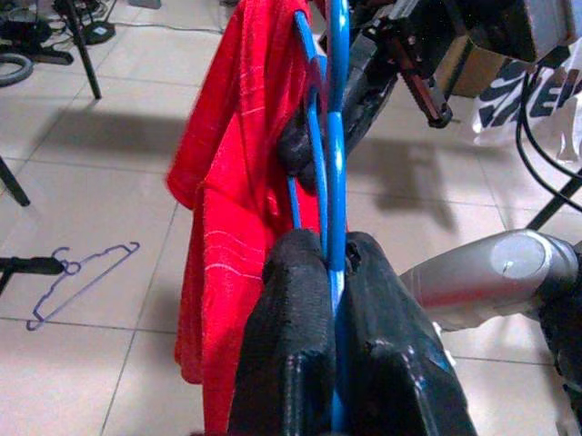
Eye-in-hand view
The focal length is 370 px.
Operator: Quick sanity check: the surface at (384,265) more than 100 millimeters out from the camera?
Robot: no
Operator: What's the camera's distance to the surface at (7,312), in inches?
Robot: 36 inches
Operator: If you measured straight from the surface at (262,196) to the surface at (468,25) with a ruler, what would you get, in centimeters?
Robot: 13 centimeters
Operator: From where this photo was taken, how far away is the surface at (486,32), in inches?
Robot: 7 inches
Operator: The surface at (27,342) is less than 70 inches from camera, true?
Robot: yes
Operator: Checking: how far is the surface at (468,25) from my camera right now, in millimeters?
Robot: 174 millimeters
